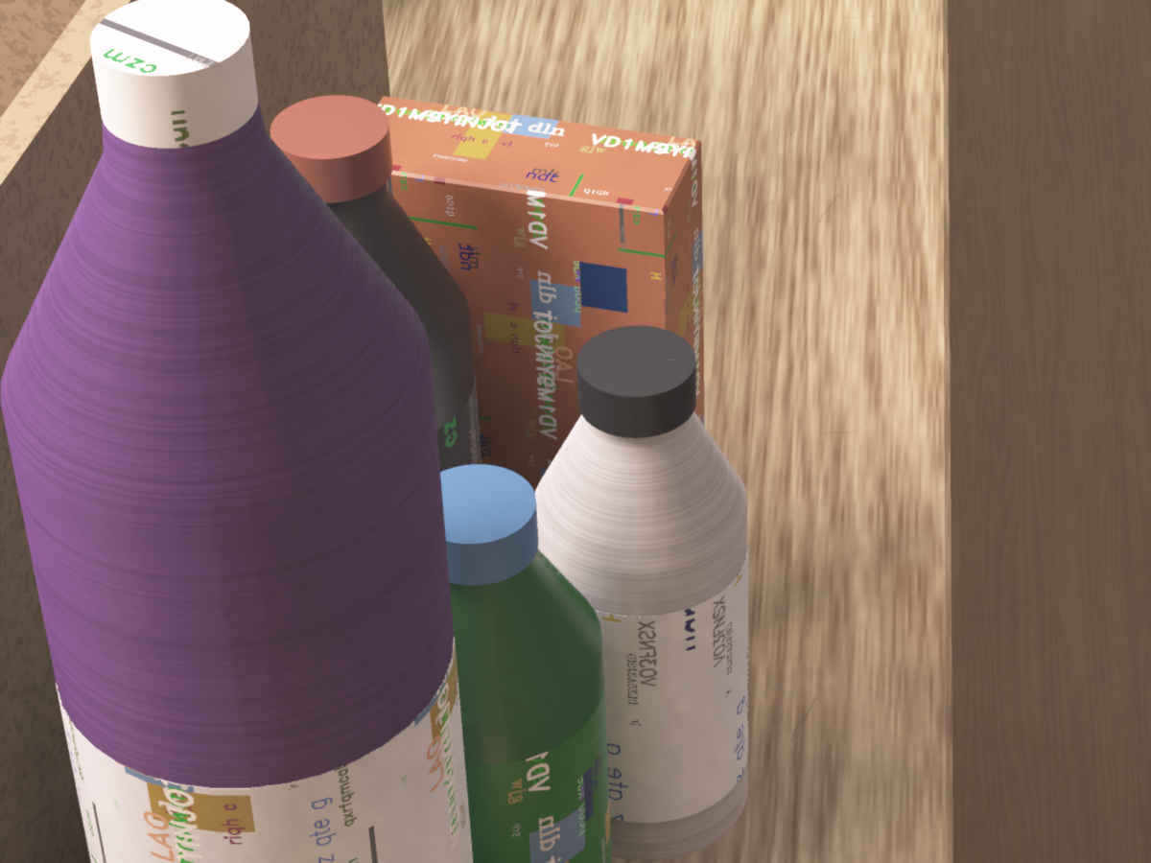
Quick one: point (25, 188) nearer the lens than point (316, 223)?

No.

What's the length of the vector from the bottle seen at (233, 489) to point (469, 734)? No need to be exact.

0.16 m.

What is the distance between point (503, 185) and point (287, 544), measured point to point? No need to be exact.

0.22 m.

Between point (401, 651) and point (316, 223), what's the distance? No need to be exact.

0.10 m.

What depth does the camera see point (503, 185) at? No need to be exact.

0.78 m.

Is distance camera to the bottle seen at (233, 489) smaller than 1 m?

Yes.

